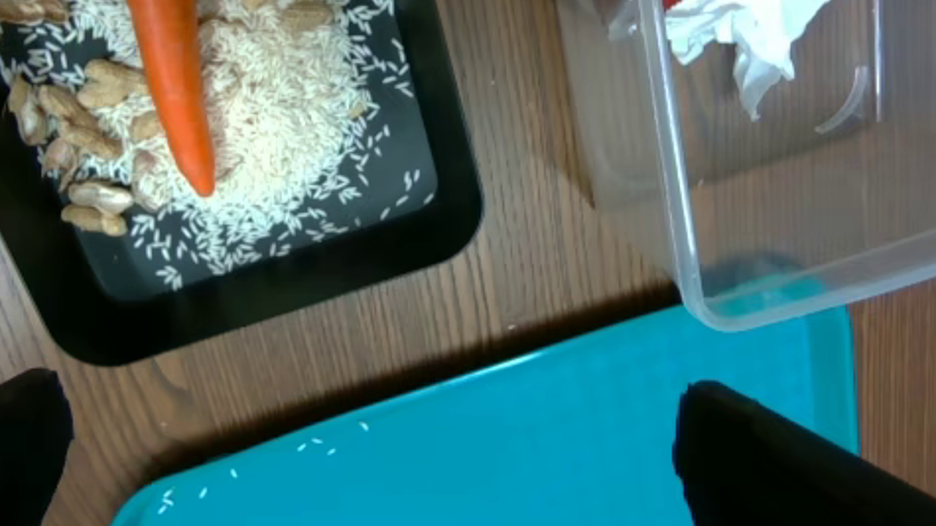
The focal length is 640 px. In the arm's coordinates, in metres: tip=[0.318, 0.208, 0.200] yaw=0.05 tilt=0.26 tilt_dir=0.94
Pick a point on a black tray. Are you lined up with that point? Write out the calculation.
Black tray: at (117, 322)
Where the gripper would land: (299, 142)
Offset right in the picture: about -0.084 m
Offset up in the picture: about -0.081 m
Picture right, in the arm's axes = (cos(yaw), sin(yaw)) = (cos(0.05), sin(0.05)) = (0.999, 0.050)
Picture up, in the arm's axes = (-sin(yaw), cos(yaw)) = (-0.050, 0.999)
Move = offset right * picture right + offset up * picture up = -0.084 * (0.999, 0.050) + (-0.081) * (-0.050, 0.999) = (-0.080, -0.085) m
Target = tip + move = (0.318, 0.208) + (-0.080, -0.085) = (0.238, 0.123) m
Distance to move = sqrt((-0.080)^2 + (-0.085)^2) = 0.117 m
Lined up (within 0.02 m)? 0.117 >= 0.02, so no
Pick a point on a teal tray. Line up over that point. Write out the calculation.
Teal tray: at (523, 446)
Where the gripper would land: (299, 142)
Offset right in the picture: about 0.120 m
Offset up in the picture: about -0.175 m
Picture right, in the arm's axes = (cos(yaw), sin(yaw)) = (cos(0.05), sin(0.05)) = (0.999, 0.050)
Picture up, in the arm's axes = (-sin(yaw), cos(yaw)) = (-0.050, 0.999)
Move = offset right * picture right + offset up * picture up = 0.120 * (0.999, 0.050) + (-0.175) * (-0.050, 0.999) = (0.129, -0.169) m
Target = tip + move = (0.318, 0.208) + (0.129, -0.169) = (0.447, 0.039) m
Distance to move = sqrt(0.129^2 + (-0.169)^2) = 0.213 m
Lined up before moving (within 0.02 m)? 0.213 >= 0.02, so no
